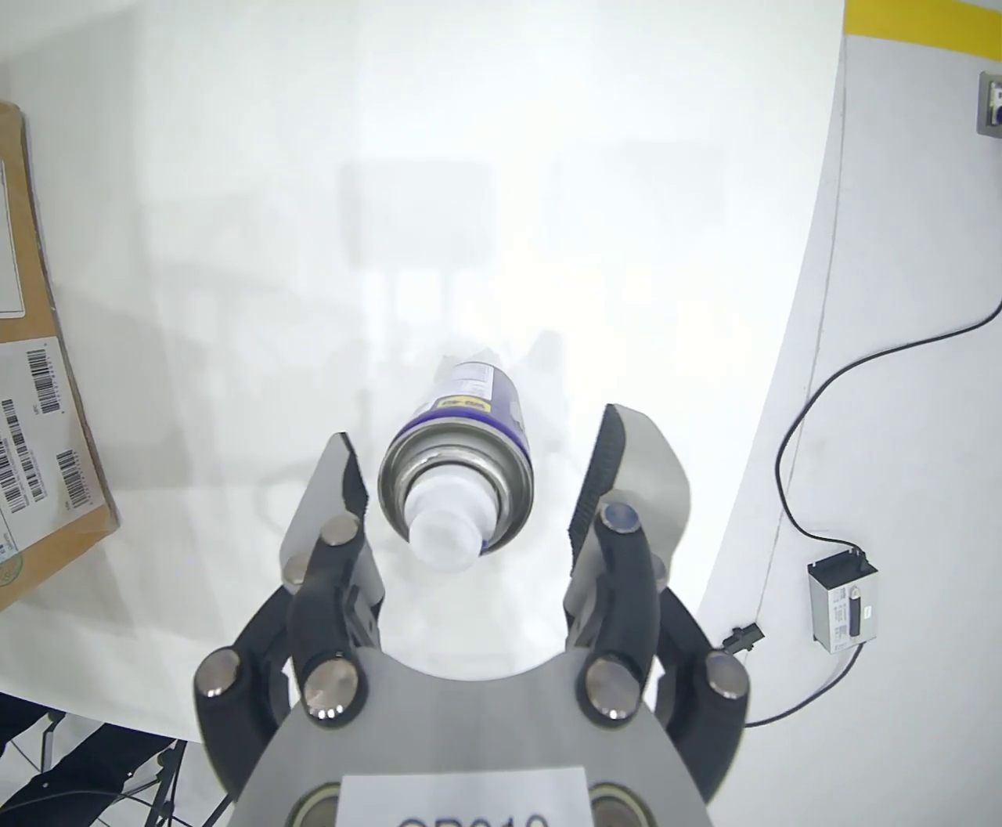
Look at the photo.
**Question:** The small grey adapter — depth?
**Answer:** 78.5 centimetres

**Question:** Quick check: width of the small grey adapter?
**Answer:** 14.1 centimetres

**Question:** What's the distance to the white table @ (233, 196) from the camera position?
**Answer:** 16.2 centimetres

